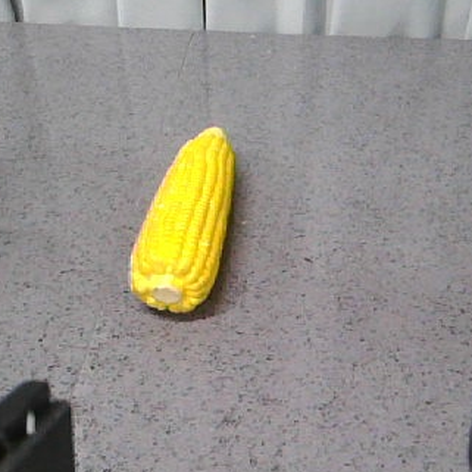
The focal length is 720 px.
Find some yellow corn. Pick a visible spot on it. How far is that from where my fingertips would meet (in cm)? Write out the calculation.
Where the fingertips would meet: at (273, 427), depth ≈ 11.7 cm
Yellow corn: at (178, 246), depth ≈ 40.7 cm
Ahead = object depth − fingertip depth = 40.7 − 11.7 = 29.0 cm
Right of the fingertips ≈ -4.6 cm
Down from the fingertips ≈ -2.2 cm
Total distance = √(ahead² + right² + down²) = √(29.0² + (-4.6)² + (-2.2)²) = 29.4 cm
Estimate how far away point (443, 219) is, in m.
0.505
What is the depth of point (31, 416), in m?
0.100
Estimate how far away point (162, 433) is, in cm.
36.3
